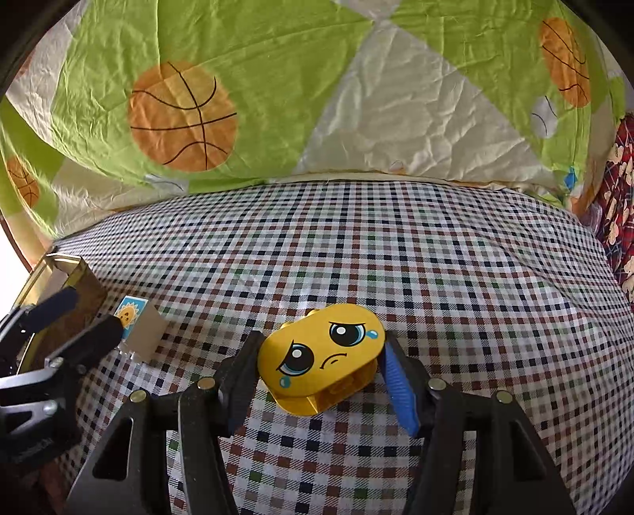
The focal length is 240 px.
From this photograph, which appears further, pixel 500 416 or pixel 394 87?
pixel 394 87

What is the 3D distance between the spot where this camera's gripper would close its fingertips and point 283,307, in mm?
49

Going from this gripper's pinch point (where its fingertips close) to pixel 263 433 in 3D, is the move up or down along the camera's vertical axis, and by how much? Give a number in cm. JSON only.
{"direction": "down", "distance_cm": 5.1}

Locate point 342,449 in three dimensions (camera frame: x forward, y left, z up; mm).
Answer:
(101, -12, -90)

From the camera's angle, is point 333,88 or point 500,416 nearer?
point 500,416

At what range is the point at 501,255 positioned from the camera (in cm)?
18.3

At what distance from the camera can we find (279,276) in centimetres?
19.2

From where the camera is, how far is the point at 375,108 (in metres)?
0.214

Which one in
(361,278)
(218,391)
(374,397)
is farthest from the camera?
(361,278)

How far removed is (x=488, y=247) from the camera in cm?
19.2

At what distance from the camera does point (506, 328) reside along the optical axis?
136 mm

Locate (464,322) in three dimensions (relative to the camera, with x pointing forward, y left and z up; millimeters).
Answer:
(146, -101, -34)

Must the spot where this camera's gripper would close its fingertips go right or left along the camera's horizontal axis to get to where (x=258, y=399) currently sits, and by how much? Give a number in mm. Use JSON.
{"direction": "left", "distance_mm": 37}

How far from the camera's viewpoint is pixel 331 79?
19.3 centimetres

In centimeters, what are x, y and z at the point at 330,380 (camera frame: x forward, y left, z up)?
(9.2, -0.4, -4.4)

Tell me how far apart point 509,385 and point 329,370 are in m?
0.122

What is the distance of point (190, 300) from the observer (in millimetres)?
181

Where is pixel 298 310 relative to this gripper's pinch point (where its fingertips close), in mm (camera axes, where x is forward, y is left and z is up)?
(37, 16, 11)

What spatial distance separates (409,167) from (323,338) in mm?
250

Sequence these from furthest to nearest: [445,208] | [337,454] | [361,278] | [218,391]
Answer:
[445,208], [361,278], [337,454], [218,391]

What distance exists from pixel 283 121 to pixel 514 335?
29.4 cm

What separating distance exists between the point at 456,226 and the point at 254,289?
201 millimetres

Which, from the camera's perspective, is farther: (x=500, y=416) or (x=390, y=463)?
(x=390, y=463)

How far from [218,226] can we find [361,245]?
15.8 centimetres

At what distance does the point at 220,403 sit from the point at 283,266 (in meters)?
0.141

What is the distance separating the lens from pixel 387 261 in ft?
0.634

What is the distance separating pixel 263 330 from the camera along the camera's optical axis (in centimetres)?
15.7
